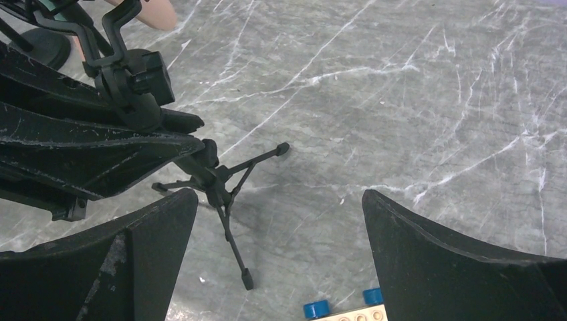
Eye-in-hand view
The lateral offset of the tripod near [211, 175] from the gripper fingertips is 6.4 centimetres left.
